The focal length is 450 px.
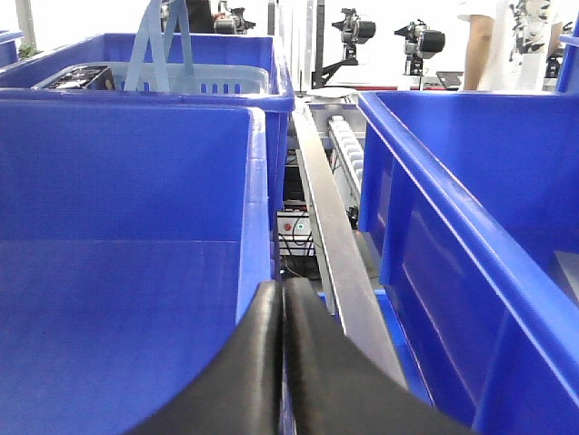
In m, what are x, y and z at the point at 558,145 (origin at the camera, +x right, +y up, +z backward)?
(0.307, 0.083, -0.521)

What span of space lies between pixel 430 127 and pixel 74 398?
16.63 inches

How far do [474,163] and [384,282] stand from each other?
195 millimetres

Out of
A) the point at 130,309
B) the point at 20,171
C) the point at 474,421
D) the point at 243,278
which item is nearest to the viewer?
the point at 243,278

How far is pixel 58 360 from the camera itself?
1.150 ft

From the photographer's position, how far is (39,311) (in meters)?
0.399

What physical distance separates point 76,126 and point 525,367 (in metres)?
0.420

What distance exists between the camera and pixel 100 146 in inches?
17.64

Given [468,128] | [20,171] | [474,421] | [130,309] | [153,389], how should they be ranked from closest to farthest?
[474,421], [153,389], [130,309], [20,171], [468,128]

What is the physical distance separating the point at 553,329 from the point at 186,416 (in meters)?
0.162

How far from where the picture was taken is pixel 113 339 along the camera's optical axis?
372 millimetres

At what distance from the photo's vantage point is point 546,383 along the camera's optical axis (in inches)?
8.10

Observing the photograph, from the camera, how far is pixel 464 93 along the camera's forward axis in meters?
0.499

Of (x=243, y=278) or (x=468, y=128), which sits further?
(x=468, y=128)

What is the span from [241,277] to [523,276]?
12.6cm

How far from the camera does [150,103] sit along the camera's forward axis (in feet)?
1.437

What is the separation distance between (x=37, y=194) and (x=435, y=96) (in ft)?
1.429

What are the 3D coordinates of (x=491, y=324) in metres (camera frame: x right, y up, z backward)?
(0.112, -0.059, -0.258)

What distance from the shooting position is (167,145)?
45.0 centimetres

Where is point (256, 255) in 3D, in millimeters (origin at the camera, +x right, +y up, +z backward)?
(-17, -19, -224)

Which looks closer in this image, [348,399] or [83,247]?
[348,399]

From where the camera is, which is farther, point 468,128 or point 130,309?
point 468,128

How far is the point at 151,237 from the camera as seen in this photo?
496 mm
